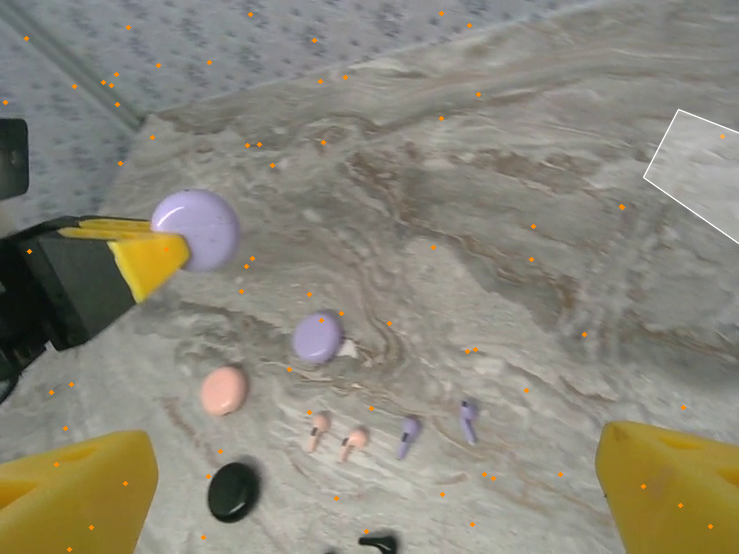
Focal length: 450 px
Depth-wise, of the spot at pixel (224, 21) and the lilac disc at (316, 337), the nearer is the lilac disc at (316, 337).
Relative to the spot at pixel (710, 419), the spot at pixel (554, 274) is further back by 0.087 metres.
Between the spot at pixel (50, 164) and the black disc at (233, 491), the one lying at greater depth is the spot at pixel (50, 164).
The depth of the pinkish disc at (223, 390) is 0.443 metres.
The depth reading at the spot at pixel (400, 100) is 0.559 metres.
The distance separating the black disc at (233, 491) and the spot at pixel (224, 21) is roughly 0.613 metres.
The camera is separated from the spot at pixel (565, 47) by 0.488 metres.
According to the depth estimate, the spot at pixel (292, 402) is 0.427 metres from the camera.
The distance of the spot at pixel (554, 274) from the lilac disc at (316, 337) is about 0.219 metres.
